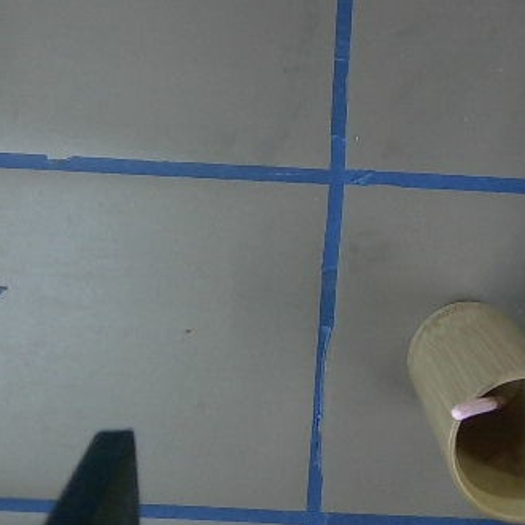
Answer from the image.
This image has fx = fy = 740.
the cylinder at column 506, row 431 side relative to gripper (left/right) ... right
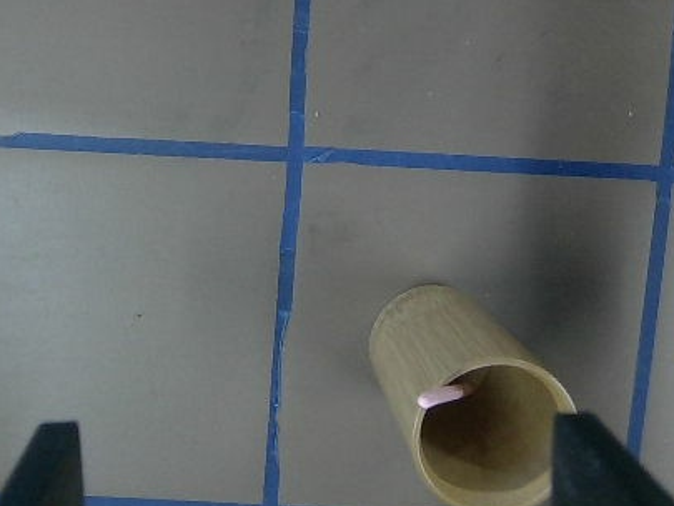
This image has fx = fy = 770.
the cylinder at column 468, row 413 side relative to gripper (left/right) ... right
